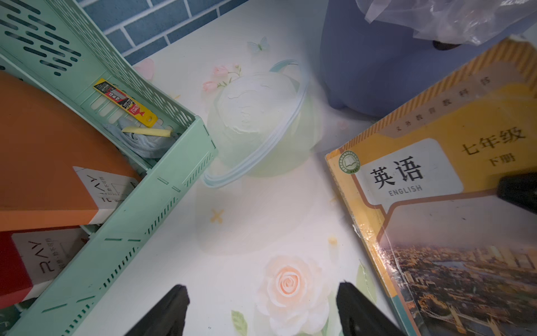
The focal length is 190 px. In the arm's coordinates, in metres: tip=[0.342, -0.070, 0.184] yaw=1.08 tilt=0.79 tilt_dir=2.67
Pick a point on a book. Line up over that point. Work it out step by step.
Book: pixel (450, 242)
Where the gripper would land: (266, 256)
Error right in the image ≈ 0.177 m
Error up in the image ≈ 0.017 m
Image right, in the arm's axes = (cos(yaw), sin(yaw)) = (cos(1.08), sin(1.08)) = (0.471, 0.882)
Image up, in the arm's axes = (-sin(yaw), cos(yaw)) = (-0.882, 0.471)
Move = error right × image right + error up × image up = 0.177 × (0.471, 0.882) + 0.017 × (-0.882, 0.471) = (0.068, 0.164) m
Target = tip + move = (0.342, -0.070) + (0.068, 0.164) = (0.410, 0.094) m
Length of the move = √(0.068² + 0.164²) = 0.178 m
Lined up already (within 0.02 m)? 0.178 ≥ 0.02, so no
